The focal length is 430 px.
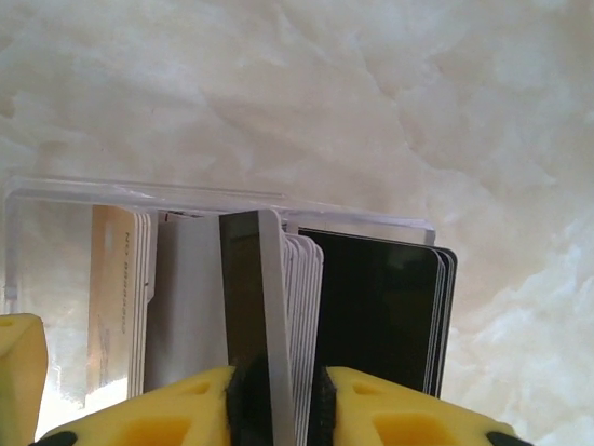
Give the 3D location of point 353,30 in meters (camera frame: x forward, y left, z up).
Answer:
(0.158, -0.021, 0.071)

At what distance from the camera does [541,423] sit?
20.0 centimetres

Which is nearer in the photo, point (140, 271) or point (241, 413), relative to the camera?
point (241, 413)

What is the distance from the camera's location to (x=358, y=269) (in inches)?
4.11

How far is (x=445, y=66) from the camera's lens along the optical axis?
0.554ft

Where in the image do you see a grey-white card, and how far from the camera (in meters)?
[257, 287], 0.090 meters

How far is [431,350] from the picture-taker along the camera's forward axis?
3.99 inches

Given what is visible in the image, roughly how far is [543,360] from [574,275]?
41 millimetres

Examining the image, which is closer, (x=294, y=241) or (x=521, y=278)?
(x=294, y=241)

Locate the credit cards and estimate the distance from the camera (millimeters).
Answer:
(378, 303), 103 millimeters

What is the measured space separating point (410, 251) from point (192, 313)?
5.6 centimetres

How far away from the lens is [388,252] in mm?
103

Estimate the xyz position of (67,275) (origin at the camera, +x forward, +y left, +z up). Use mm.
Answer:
(143, 79, -18)

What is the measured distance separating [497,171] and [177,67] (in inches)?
5.25

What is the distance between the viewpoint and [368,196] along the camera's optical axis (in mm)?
167

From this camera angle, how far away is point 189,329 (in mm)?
109

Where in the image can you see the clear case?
(43, 233)

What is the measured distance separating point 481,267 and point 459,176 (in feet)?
0.132

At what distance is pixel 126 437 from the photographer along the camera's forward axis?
0.214 ft
